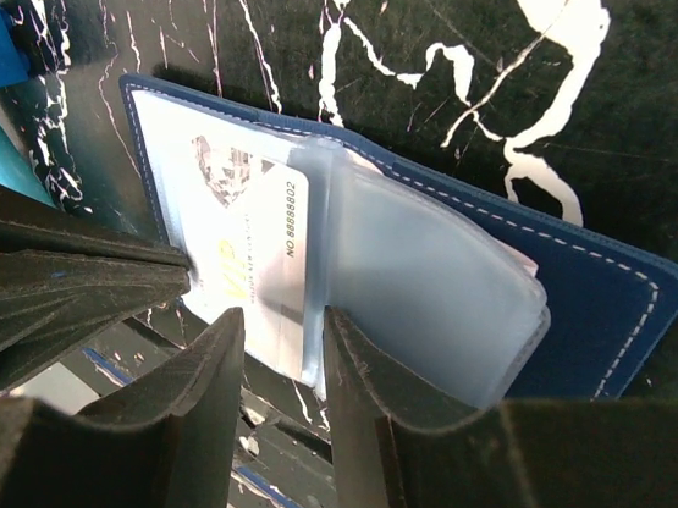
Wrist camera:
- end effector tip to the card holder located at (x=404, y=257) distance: 0.047 m
